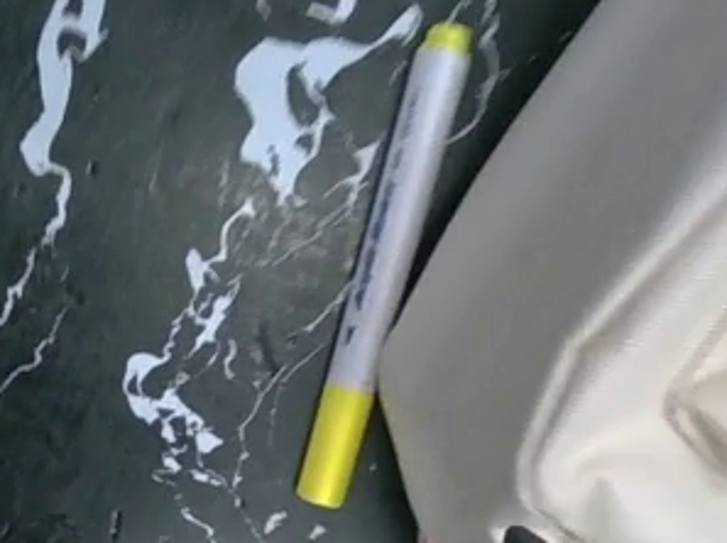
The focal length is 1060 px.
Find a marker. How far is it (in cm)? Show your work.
Location: (439, 72)
Opposite edges: (315, 502), (453, 22)
Apparent size = √((453 − 315)² + (502 − 22)²) = 499 px
True size ≈ 12.3 cm
Depth = focal length × true size ÷ apparent size = 1060 × 12.3 ÷ 499 = 26.1 cm
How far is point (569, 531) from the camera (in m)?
0.204
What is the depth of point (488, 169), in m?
0.258
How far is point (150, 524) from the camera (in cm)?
27.0
